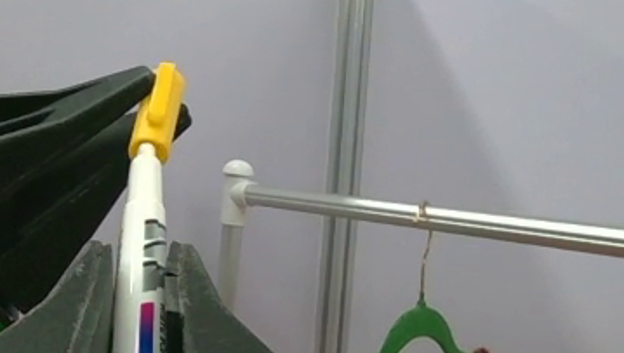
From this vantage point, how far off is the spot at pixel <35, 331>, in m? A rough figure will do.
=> Approximately 0.09 m.
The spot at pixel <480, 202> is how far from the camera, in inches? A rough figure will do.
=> Maybe 34 in.
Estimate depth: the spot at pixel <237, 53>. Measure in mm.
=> Estimated at 866 mm.
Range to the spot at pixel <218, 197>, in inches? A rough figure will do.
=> It's roughly 33 in from the lens.
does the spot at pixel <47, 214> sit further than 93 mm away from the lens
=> Yes.
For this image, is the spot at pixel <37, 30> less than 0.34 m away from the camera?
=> No.
